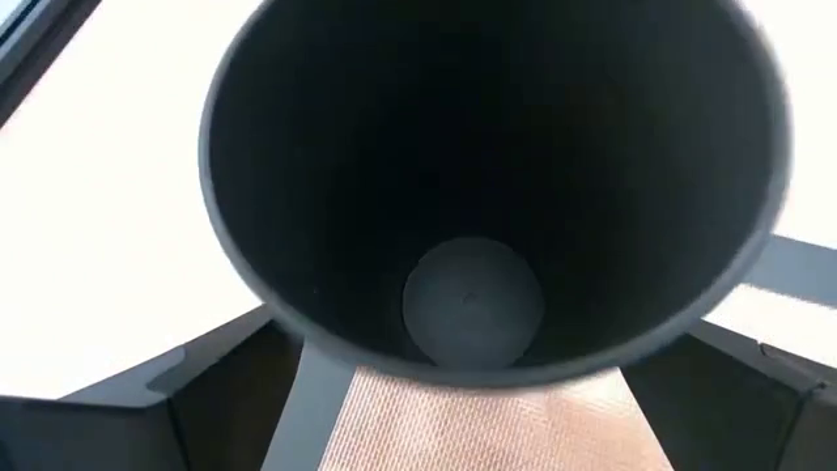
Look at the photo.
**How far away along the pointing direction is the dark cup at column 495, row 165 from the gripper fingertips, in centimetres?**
3.1 centimetres

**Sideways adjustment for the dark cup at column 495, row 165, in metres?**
right by 0.012 metres

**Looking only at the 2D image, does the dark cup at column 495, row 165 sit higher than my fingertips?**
yes

